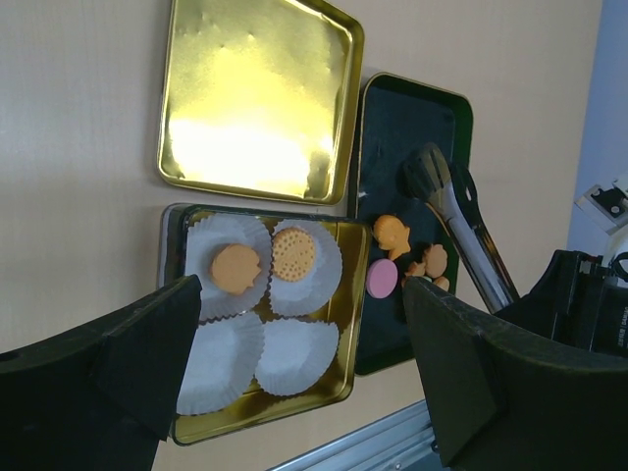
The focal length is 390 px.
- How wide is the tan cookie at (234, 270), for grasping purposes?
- I'd say 0.037 m.
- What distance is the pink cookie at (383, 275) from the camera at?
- 0.425 m or so.
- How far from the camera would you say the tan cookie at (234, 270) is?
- Depth: 0.309 m.
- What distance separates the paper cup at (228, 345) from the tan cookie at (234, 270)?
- Close to 0.068 m.
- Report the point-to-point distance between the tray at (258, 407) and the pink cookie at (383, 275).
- Estimated: 0.188 m.
